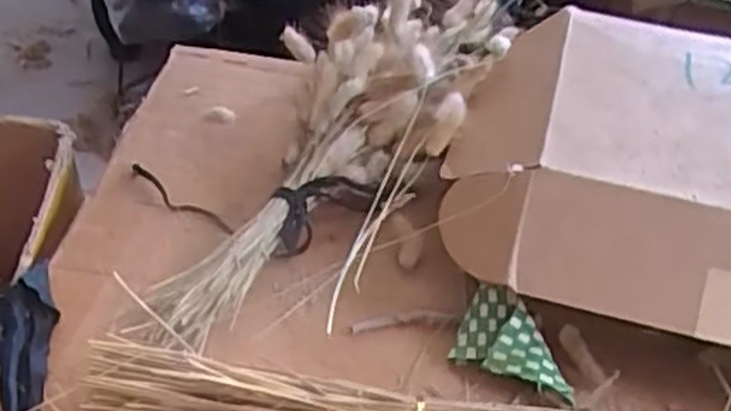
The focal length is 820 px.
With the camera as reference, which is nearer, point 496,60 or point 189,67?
point 496,60

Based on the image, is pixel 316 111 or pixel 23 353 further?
pixel 316 111

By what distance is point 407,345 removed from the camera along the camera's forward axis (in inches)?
20.86

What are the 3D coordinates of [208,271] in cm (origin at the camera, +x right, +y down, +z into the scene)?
(-9.9, 4.2, 51.1)

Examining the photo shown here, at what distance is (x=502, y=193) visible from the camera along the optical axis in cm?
51.6

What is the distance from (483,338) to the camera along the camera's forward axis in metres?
0.510

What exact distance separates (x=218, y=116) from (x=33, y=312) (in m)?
0.216

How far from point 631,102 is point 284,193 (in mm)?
245

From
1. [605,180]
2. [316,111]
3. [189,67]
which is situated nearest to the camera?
[605,180]

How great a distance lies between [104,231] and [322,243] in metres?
0.158

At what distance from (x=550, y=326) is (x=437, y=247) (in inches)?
4.03

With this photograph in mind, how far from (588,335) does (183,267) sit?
26.2cm

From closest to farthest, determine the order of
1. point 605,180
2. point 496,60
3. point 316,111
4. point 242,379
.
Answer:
point 242,379 → point 605,180 → point 316,111 → point 496,60

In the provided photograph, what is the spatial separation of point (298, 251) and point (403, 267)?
0.075m

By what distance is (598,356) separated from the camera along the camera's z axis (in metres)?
0.522

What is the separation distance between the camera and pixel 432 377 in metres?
0.508

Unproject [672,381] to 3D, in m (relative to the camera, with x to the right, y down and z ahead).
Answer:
(0.193, 0.113, 0.519)

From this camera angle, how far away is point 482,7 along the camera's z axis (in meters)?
0.679

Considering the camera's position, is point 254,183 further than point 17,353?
Yes

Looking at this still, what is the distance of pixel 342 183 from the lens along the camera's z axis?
23.45 inches

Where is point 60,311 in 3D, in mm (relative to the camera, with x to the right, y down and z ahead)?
(-195, 68, 510)

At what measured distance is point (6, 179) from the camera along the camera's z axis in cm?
74.1

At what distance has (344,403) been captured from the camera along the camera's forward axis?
0.432 m
